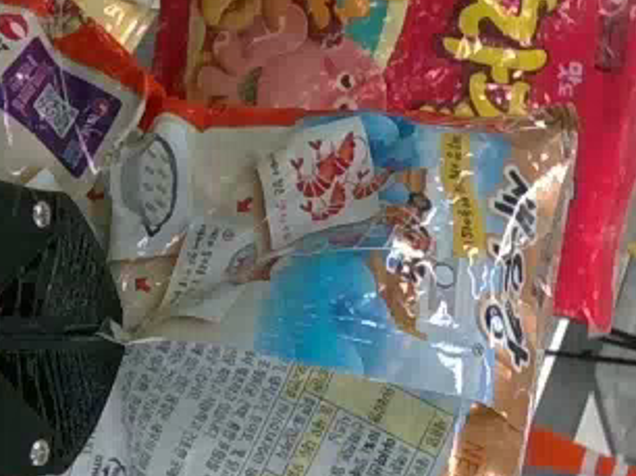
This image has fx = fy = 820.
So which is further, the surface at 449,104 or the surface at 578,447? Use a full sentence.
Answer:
Between the surface at 449,104 and the surface at 578,447, the one lying at greater depth is the surface at 578,447.
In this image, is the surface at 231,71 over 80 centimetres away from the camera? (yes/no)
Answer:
No.
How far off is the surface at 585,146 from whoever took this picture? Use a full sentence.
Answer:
Seen from the camera, the surface at 585,146 lies at a depth of 35.7 centimetres.
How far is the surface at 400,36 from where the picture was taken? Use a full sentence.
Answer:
The photo places the surface at 400,36 at a depth of 35.8 centimetres.
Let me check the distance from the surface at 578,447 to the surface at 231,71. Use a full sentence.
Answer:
The segment joining the surface at 578,447 and the surface at 231,71 has a length of 421.2 centimetres.
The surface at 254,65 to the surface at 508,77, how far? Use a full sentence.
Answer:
Measured point to point, the surface at 254,65 and the surface at 508,77 are 10.8 centimetres apart.
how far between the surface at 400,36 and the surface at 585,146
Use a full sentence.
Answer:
The distance separating the surface at 400,36 and the surface at 585,146 is roughly 9.3 centimetres.
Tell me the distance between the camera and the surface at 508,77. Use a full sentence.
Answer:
From where the picture was taken, the surface at 508,77 is about 35.6 centimetres away.
